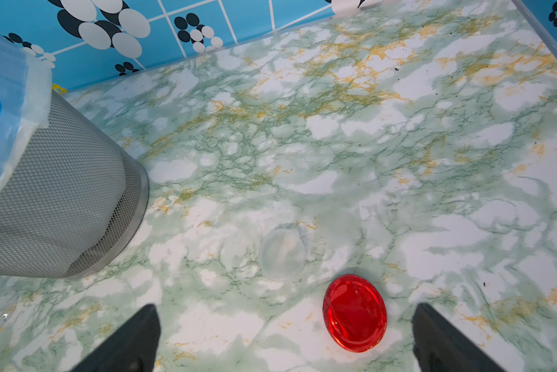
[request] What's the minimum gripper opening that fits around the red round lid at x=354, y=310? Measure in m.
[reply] Best guess: 0.060 m.
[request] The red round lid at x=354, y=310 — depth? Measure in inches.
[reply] Its depth is about 10.2 in.
